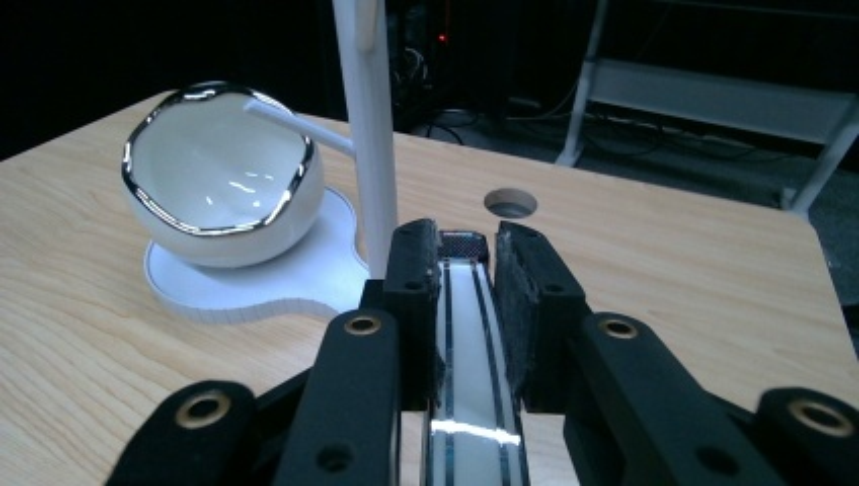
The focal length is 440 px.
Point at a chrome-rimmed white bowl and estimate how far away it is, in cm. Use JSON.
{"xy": [221, 171], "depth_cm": 35.3}
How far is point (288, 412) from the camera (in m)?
0.069
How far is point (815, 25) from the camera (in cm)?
136.0
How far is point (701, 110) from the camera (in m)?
1.384
